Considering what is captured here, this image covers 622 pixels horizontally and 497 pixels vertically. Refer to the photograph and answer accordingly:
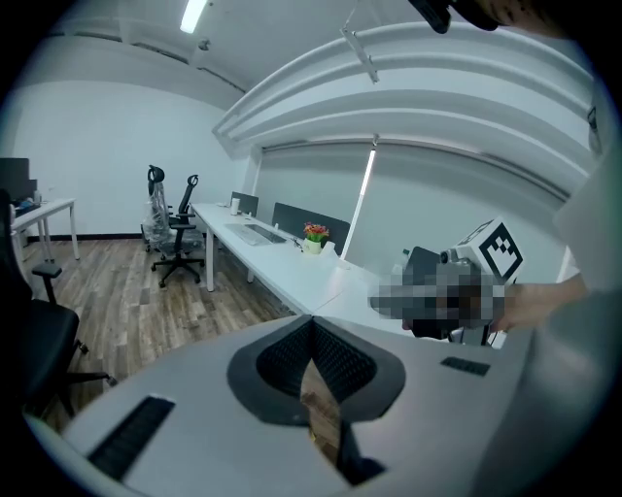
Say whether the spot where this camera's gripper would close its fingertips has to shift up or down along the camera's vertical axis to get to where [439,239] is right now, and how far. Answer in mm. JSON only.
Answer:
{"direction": "up", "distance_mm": 96}

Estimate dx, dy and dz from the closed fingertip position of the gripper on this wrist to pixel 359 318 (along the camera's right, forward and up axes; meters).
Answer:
(0.146, 0.318, -0.182)

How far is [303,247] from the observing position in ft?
3.21

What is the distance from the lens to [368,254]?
3.804ft

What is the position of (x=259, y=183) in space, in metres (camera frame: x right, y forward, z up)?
(-0.793, 2.132, 0.965)

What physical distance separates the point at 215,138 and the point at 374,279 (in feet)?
10.52

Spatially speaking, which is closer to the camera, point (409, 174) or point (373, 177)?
point (409, 174)

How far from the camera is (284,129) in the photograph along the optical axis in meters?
1.48

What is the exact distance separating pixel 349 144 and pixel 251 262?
1.35 m

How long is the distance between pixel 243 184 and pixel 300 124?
1.26 meters

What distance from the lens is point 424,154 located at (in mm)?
831

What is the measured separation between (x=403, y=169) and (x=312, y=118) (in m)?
1.03

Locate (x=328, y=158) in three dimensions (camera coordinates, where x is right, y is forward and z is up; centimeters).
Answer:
(18.4, 135.2, 87.8)

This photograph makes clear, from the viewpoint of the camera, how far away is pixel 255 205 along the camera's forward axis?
1.59 metres

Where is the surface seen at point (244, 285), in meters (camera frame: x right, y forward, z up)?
(-0.779, 1.608, -0.477)

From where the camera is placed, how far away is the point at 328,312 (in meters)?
0.43

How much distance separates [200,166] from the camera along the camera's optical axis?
202.3 centimetres

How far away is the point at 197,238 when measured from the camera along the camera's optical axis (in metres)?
1.33

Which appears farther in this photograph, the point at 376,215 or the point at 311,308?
the point at 376,215

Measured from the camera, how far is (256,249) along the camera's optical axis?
0.77 m

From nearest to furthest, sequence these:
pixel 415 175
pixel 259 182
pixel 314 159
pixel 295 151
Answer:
1. pixel 415 175
2. pixel 314 159
3. pixel 295 151
4. pixel 259 182

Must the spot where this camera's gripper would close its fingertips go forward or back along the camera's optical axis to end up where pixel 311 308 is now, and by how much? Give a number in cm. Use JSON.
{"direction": "forward", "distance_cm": 32.5}

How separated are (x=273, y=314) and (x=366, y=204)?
4.304 ft

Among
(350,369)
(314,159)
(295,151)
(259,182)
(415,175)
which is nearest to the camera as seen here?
(350,369)

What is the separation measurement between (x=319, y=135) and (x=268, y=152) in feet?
3.38

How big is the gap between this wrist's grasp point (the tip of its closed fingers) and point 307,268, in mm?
606

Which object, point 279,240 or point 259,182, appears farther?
point 259,182
